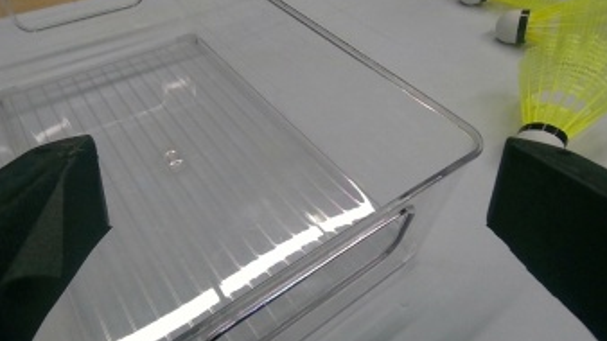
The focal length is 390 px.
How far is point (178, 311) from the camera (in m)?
0.173
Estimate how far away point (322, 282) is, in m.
0.184
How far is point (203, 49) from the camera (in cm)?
31.5
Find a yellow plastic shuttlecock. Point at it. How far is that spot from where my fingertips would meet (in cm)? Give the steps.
Where the fingertips would meet: pixel (297, 157), depth ≈ 10.8 cm
Yellow plastic shuttlecock: pixel (580, 76), depth ≈ 22.7 cm
Ahead = object depth − fingertip depth = 22.7 − 10.8 = 11.9 cm
Right of the fingertips ≈ 17.2 cm
Down from the fingertips ≈ -5.3 cm
Total distance = √(ahead² + right² + down²) = √(11.9² + 17.2² + (-5.3)²) = 21.6 cm
